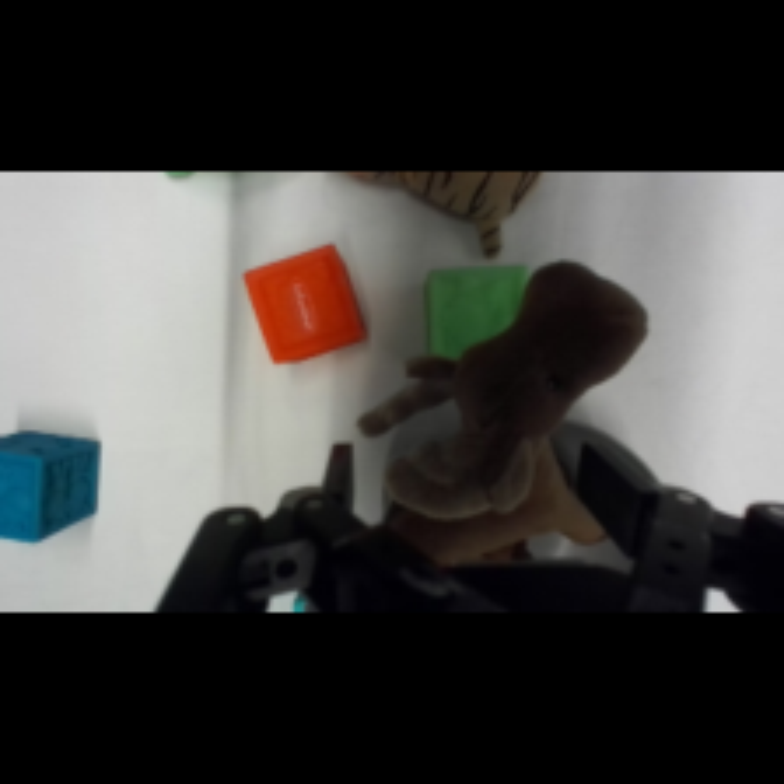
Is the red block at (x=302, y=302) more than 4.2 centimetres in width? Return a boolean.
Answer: true
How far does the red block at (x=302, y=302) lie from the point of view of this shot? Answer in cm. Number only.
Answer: 24.1
